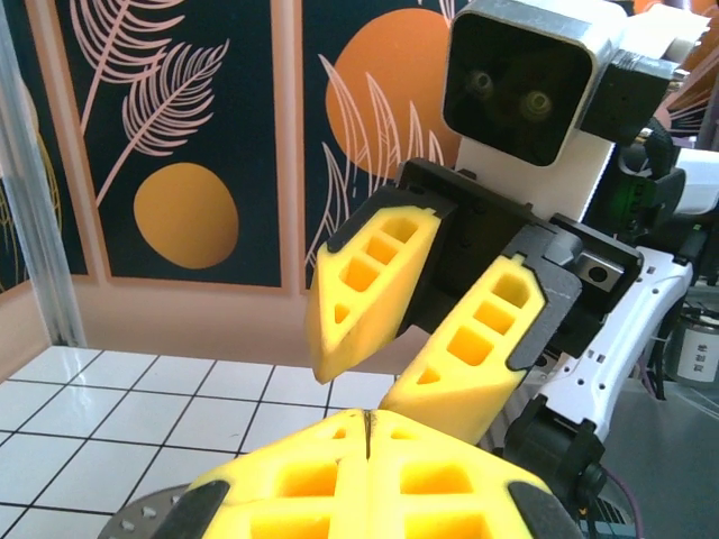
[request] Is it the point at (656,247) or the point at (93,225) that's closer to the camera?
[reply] It looks like the point at (656,247) is nearer.
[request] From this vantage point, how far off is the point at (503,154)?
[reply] The depth is 16.3 cm.
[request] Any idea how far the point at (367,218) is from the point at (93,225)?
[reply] Roughly 75.4 cm in a straight line.
